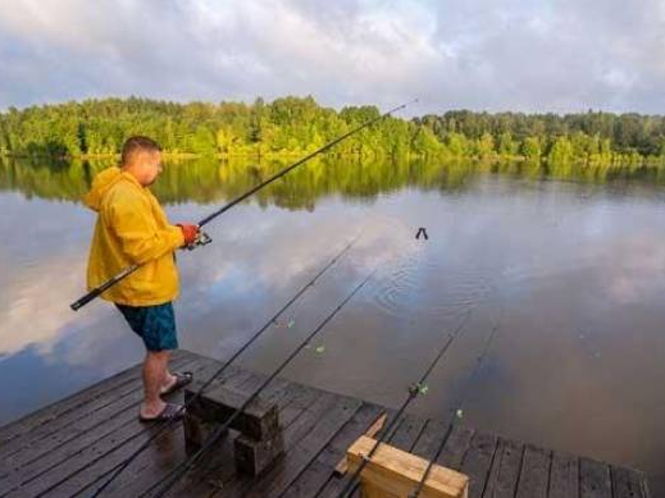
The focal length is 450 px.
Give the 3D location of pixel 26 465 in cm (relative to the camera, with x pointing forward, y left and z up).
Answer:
(334, 214, -152)

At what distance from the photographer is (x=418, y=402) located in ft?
18.8

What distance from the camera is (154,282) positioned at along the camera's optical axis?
3.25 metres

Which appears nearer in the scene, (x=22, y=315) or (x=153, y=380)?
(x=153, y=380)

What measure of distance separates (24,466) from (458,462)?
3.09 meters

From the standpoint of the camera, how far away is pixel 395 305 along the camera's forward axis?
8.80 m

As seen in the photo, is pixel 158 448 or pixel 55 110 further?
pixel 55 110

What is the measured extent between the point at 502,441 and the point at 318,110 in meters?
80.5

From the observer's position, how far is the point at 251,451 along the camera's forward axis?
122 inches

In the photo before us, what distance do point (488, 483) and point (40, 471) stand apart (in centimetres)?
311

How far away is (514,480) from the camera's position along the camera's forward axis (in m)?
3.12

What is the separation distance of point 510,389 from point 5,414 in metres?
6.43

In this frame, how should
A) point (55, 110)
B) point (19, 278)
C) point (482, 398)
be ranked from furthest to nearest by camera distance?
point (55, 110), point (19, 278), point (482, 398)

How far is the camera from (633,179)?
39.2 meters

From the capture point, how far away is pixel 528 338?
760cm

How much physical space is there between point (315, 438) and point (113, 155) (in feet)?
241

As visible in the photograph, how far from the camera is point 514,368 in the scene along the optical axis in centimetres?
665

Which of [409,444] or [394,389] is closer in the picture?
[409,444]

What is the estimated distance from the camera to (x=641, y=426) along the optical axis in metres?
5.40

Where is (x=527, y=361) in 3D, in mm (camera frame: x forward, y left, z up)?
(6849, -3029, -1751)

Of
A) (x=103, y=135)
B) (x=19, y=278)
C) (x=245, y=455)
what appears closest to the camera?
(x=245, y=455)

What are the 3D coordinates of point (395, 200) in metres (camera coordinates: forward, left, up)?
(23.47, -3.30, 2.54)

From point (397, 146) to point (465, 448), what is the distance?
247ft
